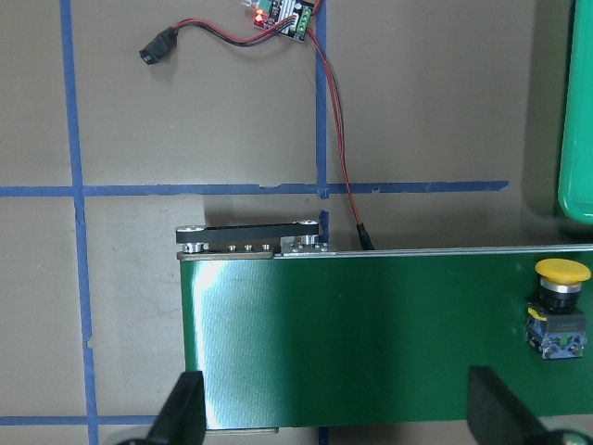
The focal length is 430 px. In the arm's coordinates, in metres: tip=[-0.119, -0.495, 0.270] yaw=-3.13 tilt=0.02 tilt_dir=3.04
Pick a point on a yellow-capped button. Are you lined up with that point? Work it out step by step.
Yellow-capped button: at (567, 273)
Going straight down, the gripper lands at: (309, 266)
Error right in the image: about 0.208 m
Error up in the image: about -0.004 m
Image right, in the arm's axes = (cos(yaw), sin(yaw)) = (cos(-3.13), sin(-3.13)) = (-1.000, -0.012)
Image up, in the arm's axes = (-sin(yaw), cos(yaw)) = (0.012, -1.000)
Move = error right * image right + error up * image up = 0.208 * (-1.000, -0.012) + (-0.004) * (0.012, -1.000) = (-0.208, 0.002) m
Goal = tip + move = (-0.119, -0.495) + (-0.208, 0.002) = (-0.327, -0.493) m
Distance to move = sqrt((-0.208)^2 + 0.002^2) = 0.208 m
Lined up (within 0.02 m)? 0.208 >= 0.02, so no
